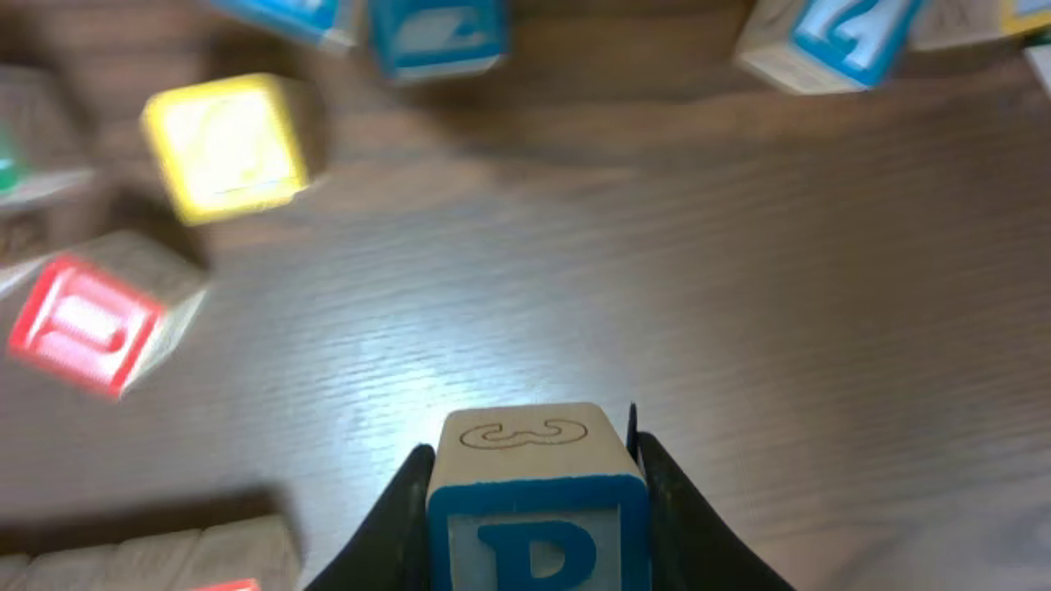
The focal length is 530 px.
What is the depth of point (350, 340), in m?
0.182
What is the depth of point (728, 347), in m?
0.199
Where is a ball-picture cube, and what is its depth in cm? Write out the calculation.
Location: (220, 123)
Edge pixels: (160, 162), (296, 133)
Span in pixels = sqrt((296 - 160)^2 + (162 - 133)^2) = 139 px
Actual span: about 3.2 cm
Depth = focal length * actual span / span in pixels = 530 * 3.2 / 139 = 12.2 cm
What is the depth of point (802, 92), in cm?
16.7
